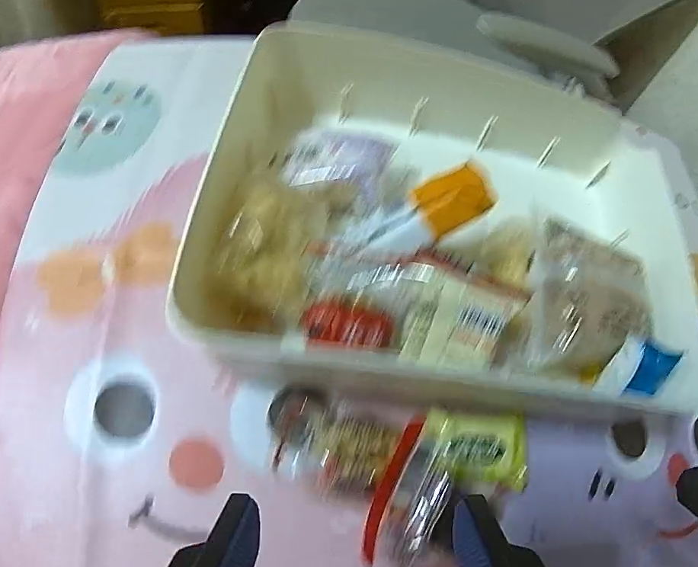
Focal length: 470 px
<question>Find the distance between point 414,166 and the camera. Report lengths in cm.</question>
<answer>Roughly 36.3cm.</answer>
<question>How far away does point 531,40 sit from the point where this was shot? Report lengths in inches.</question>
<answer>Roughly 18.5in.</answer>
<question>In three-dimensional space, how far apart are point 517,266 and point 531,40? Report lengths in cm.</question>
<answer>Roughly 35.8cm.</answer>
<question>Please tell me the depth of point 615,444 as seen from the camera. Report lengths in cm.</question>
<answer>Roughly 28.7cm.</answer>
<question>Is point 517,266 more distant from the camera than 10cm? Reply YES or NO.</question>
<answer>YES.</answer>
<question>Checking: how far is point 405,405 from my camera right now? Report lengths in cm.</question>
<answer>Roughly 27.3cm.</answer>
